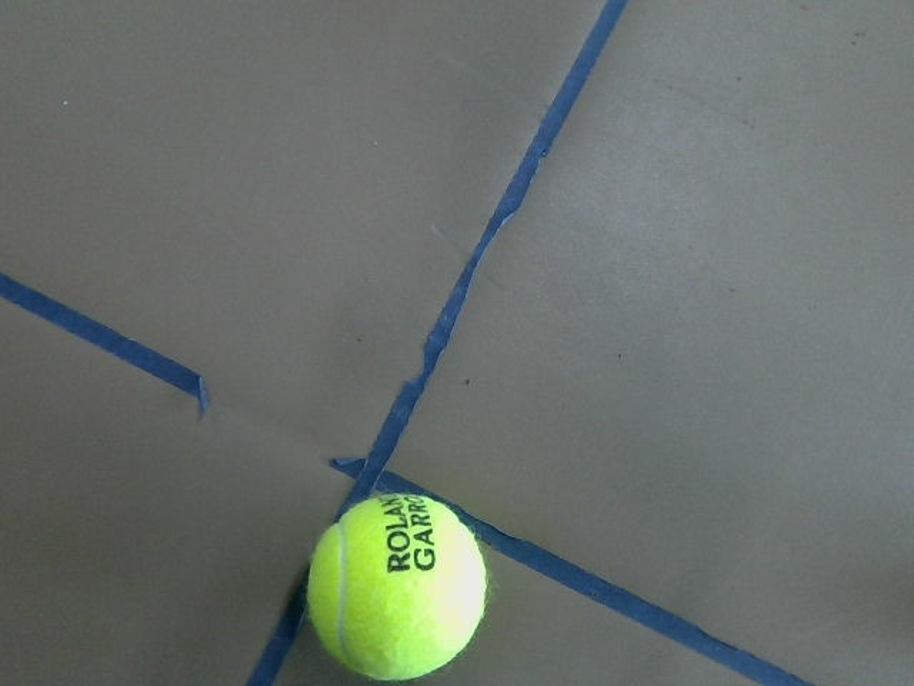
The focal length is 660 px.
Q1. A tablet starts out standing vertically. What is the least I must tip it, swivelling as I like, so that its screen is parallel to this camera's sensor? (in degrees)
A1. 79 deg

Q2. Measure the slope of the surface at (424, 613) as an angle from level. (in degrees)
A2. 24 deg

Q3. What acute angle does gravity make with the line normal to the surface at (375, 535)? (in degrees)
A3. 41 deg

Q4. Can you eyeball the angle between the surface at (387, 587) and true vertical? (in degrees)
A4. 85 deg

